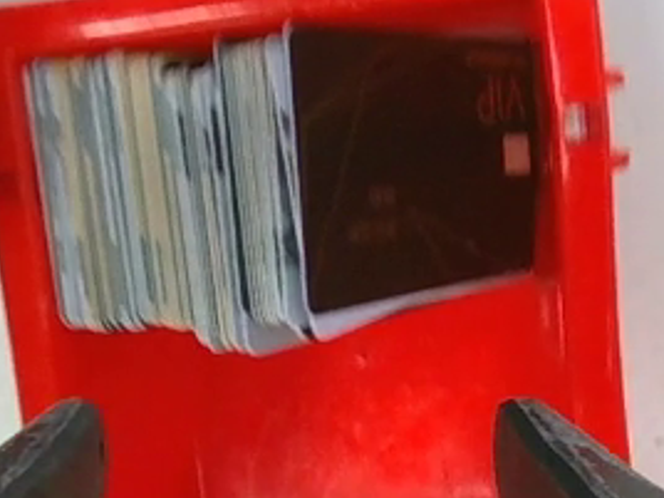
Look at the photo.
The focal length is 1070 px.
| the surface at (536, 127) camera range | 20.8 cm |
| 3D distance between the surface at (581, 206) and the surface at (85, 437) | 10.5 cm |
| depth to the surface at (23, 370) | 21.5 cm |
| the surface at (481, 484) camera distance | 27.9 cm |
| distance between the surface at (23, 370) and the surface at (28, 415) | 0.9 cm |
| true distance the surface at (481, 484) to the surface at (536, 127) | 11.1 cm |
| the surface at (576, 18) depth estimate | 19.0 cm |
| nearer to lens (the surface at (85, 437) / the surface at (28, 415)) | the surface at (85, 437) |
